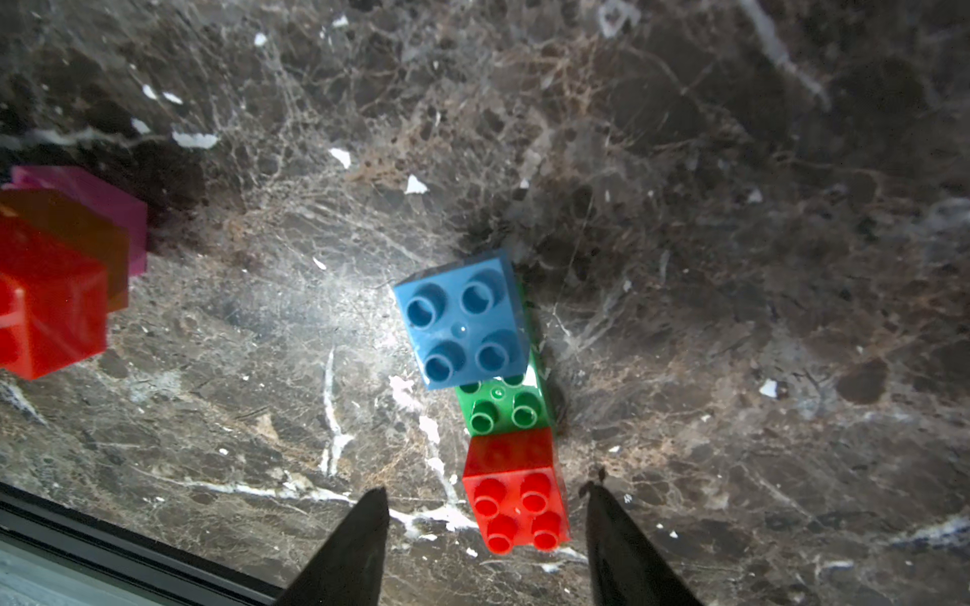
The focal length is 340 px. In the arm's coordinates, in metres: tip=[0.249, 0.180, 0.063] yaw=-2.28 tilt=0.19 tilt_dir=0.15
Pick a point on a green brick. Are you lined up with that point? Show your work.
Green brick: pixel (504, 409)
Going straight down, the gripper lands at: (495, 427)
Error right in the image ≈ 0.002 m
Error up in the image ≈ 0.005 m
Image right, in the arm's axes = (cos(yaw), sin(yaw)) = (cos(-2.28), sin(-2.28)) = (-0.651, -0.759)
Image up, in the arm's axes = (-sin(yaw), cos(yaw)) = (0.759, -0.651)
Move = error right * image right + error up * image up = 0.002 * (-0.651, -0.759) + 0.005 * (0.759, -0.651) = (0.002, -0.005) m
Target = tip + move = (0.249, 0.180) + (0.002, -0.005) = (0.251, 0.175) m
Distance to move = sqrt(0.002^2 + (-0.005)^2) = 0.005 m
Lined up (within 0.02 m)? 0.005 < 0.02, so yes
